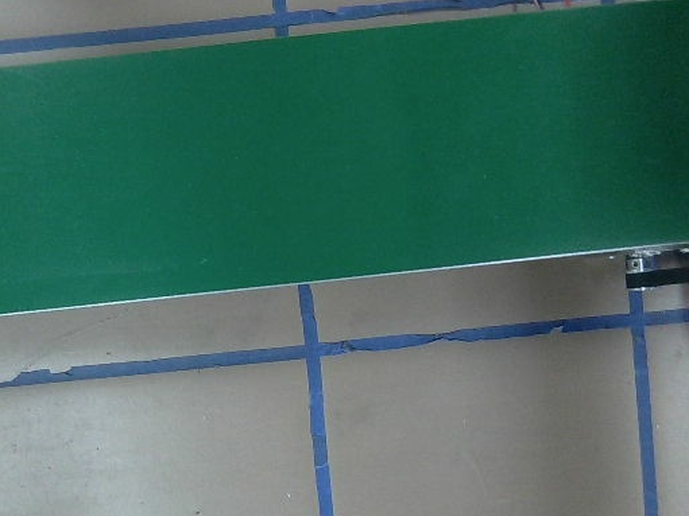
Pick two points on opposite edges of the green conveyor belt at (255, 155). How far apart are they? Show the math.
Physical span ≈ 14.7 cm
Edges: (244, 43), (269, 283)
Apparent span = √((269 - 244)² + (283 - 43)²) = 241 px
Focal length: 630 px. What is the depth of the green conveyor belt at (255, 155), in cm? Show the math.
Depth = focal length · physical span / apparent span = 630 · 14.7 / 241 = 38.4 cm
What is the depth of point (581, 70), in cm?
37.9
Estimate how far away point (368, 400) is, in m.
0.456
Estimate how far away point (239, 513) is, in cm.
45.9
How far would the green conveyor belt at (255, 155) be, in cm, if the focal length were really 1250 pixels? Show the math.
Depth = focal length · physical span / apparent span = 1250 · 14.7 / 241 = 76.2 cm
